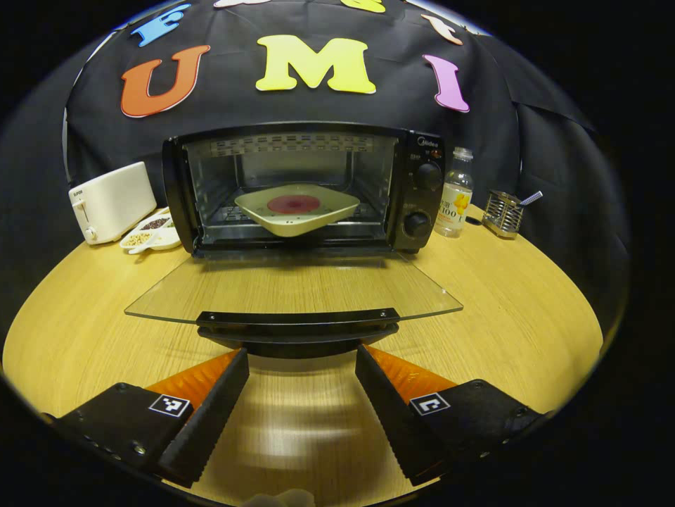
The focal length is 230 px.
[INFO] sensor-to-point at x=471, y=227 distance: 17.3 inches
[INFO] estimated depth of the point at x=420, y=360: 6.5 inches
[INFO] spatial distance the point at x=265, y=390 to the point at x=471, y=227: 19.8 inches
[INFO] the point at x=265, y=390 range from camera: 5.3 inches
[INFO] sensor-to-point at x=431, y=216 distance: 10.4 inches
